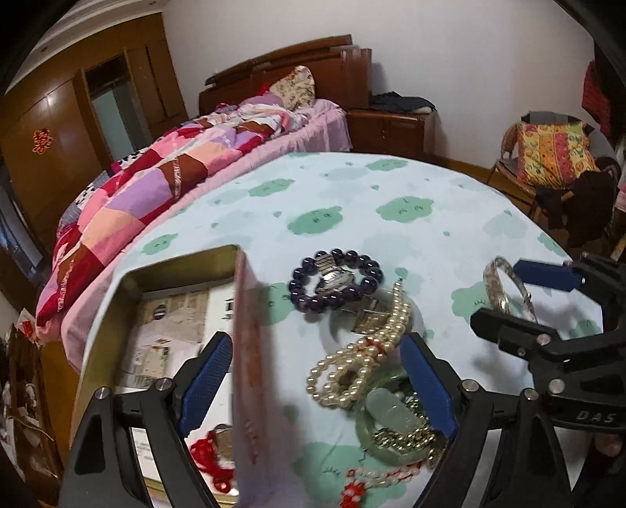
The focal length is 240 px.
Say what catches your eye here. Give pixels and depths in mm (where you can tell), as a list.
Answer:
- desk (352, 203): 288 mm
- green bangle (391, 430)
- red-tasselled charm (213, 449): 116 mm
- dark bead bracelet (337, 279)
- silver bangle (505, 287)

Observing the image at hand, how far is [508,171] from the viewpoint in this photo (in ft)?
2.239

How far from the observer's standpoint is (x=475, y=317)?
0.109m

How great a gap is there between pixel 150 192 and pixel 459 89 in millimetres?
1896

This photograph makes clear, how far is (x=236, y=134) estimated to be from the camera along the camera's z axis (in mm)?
1038

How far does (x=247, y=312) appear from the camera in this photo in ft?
0.553

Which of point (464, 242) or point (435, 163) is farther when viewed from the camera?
point (435, 163)

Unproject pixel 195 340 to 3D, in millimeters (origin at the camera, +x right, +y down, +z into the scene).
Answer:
(-105, 62, 186)

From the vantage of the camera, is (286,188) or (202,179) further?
(202,179)

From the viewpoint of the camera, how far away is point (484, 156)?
131.5 cm

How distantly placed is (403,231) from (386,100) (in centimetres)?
159.3

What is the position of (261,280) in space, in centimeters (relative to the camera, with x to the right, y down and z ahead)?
(-5.2, 1.1, 22.8)

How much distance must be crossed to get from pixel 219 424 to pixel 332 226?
0.727 feet

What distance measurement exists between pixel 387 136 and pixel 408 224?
4.550 feet

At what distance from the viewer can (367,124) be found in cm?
133.5

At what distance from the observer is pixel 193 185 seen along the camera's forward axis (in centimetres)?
82.3

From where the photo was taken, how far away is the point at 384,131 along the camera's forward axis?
130.9 centimetres

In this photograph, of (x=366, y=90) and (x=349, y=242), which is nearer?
(x=349, y=242)
